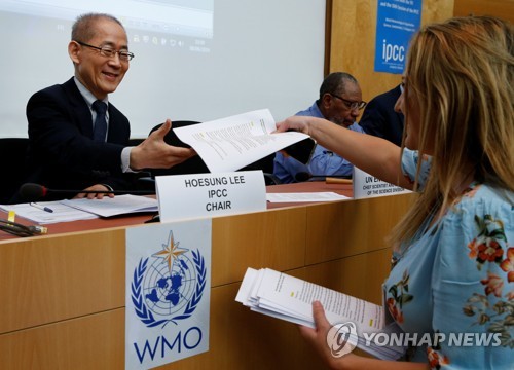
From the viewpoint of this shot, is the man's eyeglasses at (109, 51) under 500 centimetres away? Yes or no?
yes
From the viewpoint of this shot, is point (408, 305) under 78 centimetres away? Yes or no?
no
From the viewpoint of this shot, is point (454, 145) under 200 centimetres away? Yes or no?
yes
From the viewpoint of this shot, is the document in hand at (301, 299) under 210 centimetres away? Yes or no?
yes
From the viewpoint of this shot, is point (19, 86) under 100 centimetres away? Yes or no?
no
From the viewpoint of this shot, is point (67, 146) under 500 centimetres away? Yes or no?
yes
